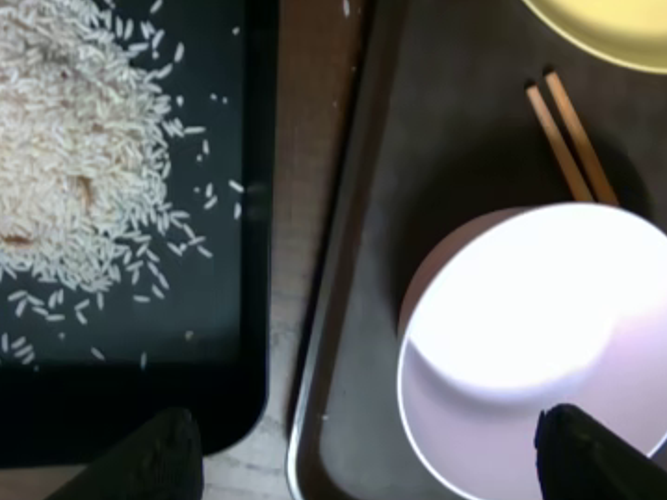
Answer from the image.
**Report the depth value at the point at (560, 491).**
approx. 8.7 centimetres

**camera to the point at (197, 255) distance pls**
approx. 23.4 centimetres

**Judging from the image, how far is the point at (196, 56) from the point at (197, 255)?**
approx. 7.3 centimetres

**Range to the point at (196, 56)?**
approx. 21.4 centimetres

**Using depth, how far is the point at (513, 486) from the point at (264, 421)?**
approx. 10.6 centimetres

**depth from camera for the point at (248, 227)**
approx. 23.3 centimetres

